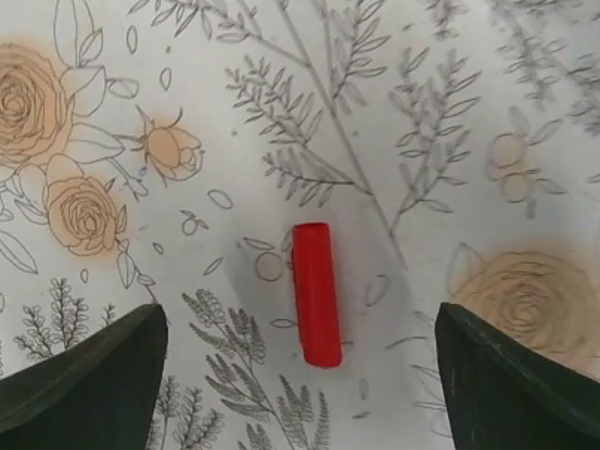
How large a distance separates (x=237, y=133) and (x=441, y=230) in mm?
66

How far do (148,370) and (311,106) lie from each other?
0.085 m

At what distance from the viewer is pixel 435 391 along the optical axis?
177mm

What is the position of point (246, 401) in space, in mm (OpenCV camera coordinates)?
(-18, 59, 192)

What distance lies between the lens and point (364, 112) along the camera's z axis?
0.545 feet

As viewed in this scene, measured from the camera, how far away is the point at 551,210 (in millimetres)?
160

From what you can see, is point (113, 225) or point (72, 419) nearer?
point (72, 419)

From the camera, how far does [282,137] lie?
17.3cm

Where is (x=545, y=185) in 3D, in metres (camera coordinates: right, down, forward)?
(0.067, -0.011, 0.159)

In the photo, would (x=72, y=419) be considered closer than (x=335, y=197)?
Yes

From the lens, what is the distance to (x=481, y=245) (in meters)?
0.166

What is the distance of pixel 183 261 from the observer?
0.615 ft

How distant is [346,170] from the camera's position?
17.0 centimetres

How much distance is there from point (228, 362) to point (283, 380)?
19mm

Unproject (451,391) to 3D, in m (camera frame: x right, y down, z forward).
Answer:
(0.035, 0.038, 0.134)

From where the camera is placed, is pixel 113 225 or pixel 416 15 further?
pixel 113 225

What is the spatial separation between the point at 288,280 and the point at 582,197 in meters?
0.087

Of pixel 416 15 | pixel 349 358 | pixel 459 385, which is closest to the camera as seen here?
pixel 459 385

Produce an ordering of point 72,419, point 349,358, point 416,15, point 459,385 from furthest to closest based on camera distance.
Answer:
point 349,358 → point 416,15 → point 459,385 → point 72,419

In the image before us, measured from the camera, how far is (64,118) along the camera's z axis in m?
0.187

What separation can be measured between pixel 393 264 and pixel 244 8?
0.085 metres

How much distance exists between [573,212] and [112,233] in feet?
0.459

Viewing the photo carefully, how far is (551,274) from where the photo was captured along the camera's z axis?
163 mm
